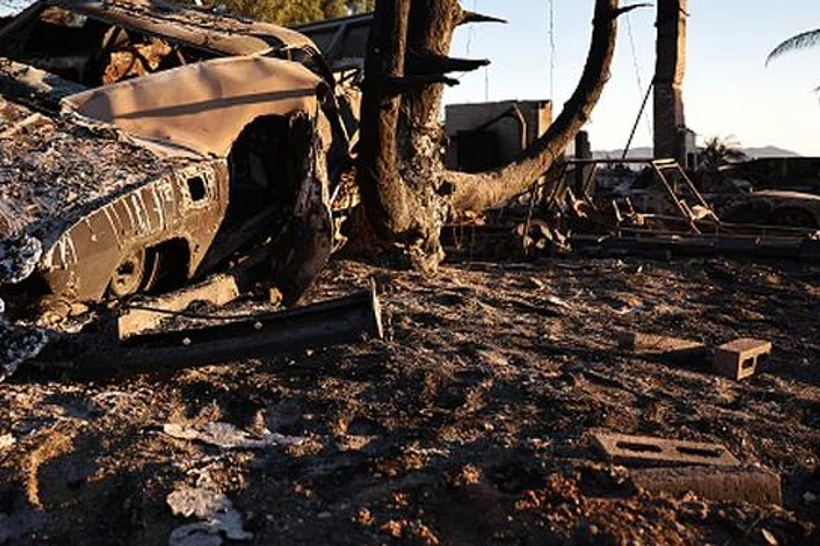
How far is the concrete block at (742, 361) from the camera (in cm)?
459.0
